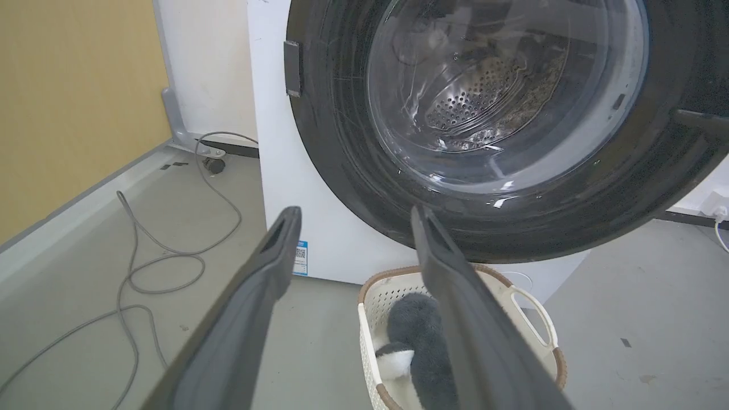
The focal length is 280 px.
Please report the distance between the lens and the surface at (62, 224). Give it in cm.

67.2 centimeters

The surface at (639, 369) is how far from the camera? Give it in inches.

22.1 inches

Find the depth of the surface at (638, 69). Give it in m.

0.319 meters

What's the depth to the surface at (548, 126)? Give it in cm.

40.8 centimeters

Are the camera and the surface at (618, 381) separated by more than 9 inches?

yep

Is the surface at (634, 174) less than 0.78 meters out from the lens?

yep

